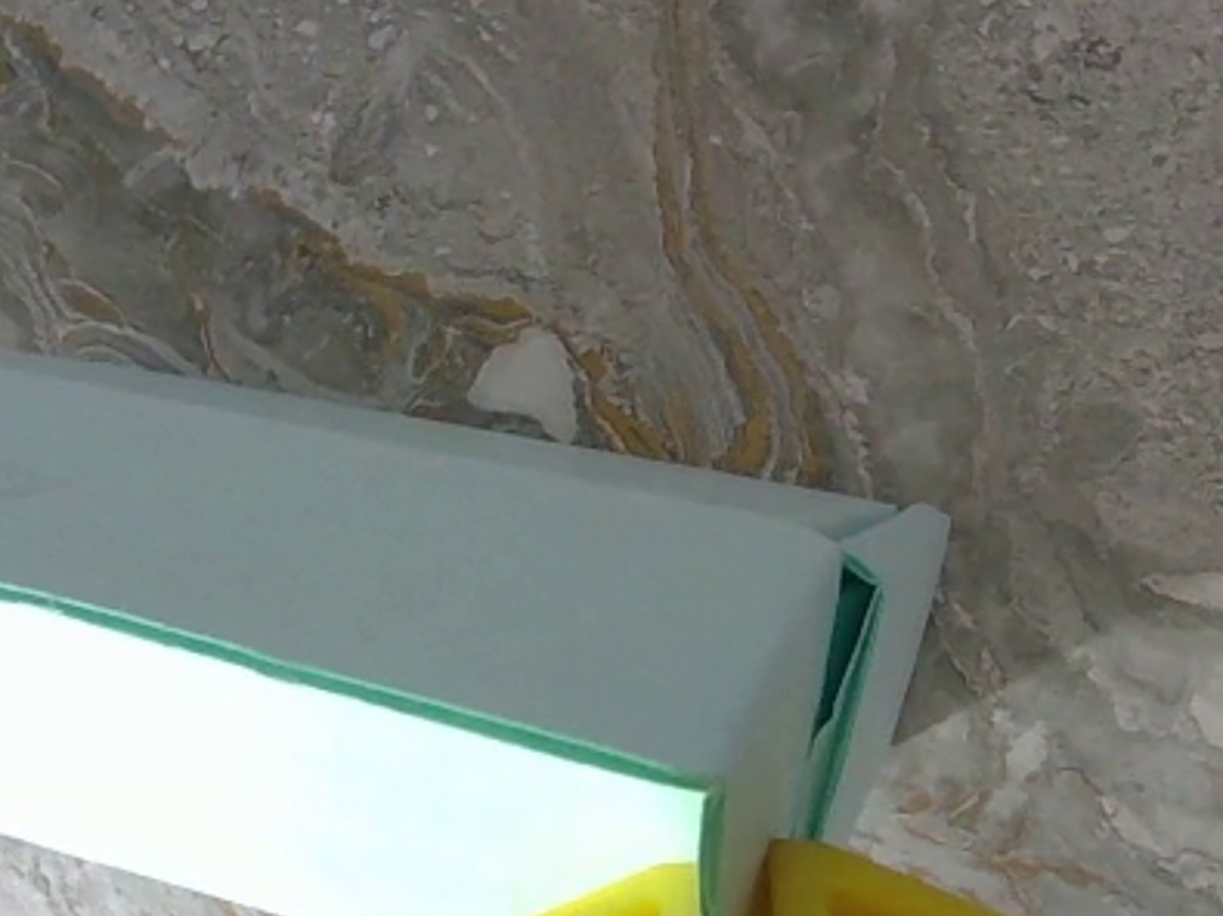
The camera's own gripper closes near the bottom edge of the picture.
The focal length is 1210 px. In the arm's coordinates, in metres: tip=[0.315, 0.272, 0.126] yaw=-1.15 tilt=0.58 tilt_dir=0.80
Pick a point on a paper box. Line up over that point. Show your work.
Paper box: at (369, 673)
Going straight down, the gripper lands at: (894, 728)
Offset right in the image ≈ -0.022 m
Offset up in the image ≈ 0.020 m
Image right, in the arm's axes = (cos(yaw), sin(yaw)) = (cos(-1.15), sin(-1.15)) = (0.408, -0.913)
Image up, in the arm's axes = (-sin(yaw), cos(yaw)) = (0.913, 0.408)
Move = offset right · image right + offset up · image up = -0.022 · (0.408, -0.913) + 0.020 · (0.913, 0.408) = (0.009, 0.028) m
Target = tip + move = (0.315, 0.272) + (0.009, 0.028) = (0.324, 0.300) m
Length of the move = √(0.009² + 0.028²) = 0.029 m
Lined up already (within 0.02 m)? 0.029 ≥ 0.02, so no
